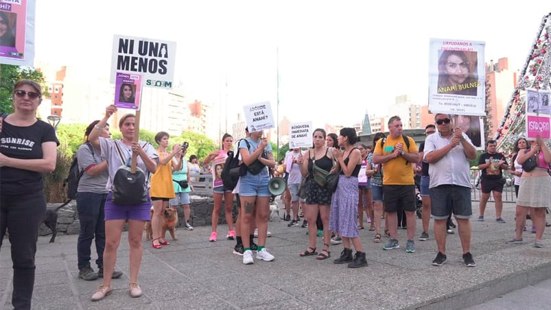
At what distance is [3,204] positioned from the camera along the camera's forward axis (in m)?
2.85

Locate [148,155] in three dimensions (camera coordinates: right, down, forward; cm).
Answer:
(-132, 0, 398)

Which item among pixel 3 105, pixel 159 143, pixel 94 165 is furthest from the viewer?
pixel 3 105

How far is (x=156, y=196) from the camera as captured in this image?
6.48m

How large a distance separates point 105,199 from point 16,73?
2619cm

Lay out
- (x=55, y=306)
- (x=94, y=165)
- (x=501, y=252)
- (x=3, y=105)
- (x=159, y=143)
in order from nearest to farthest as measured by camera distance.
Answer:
(x=55, y=306), (x=94, y=165), (x=501, y=252), (x=159, y=143), (x=3, y=105)

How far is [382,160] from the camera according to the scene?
19.0ft

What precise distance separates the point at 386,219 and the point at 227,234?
10.3ft

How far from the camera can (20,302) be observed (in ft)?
9.53

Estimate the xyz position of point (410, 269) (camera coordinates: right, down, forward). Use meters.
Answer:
(1.60, 1.36, 4.52)

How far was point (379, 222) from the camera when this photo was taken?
666 centimetres

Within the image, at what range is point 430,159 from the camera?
4.95 metres

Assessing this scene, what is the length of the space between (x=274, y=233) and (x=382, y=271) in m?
3.57

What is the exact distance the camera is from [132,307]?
10.7ft

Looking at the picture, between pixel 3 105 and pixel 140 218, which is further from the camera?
pixel 3 105

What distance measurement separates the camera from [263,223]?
5.28 metres

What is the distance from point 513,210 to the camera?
37.6 ft

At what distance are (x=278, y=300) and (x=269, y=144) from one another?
261 cm

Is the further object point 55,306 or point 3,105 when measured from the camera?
point 3,105

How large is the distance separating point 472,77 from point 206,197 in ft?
21.7

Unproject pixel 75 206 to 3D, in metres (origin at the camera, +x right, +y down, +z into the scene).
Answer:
(-4.07, 1.04, 7.75)

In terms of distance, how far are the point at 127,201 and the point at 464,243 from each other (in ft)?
13.1

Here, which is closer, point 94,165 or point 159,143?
point 94,165
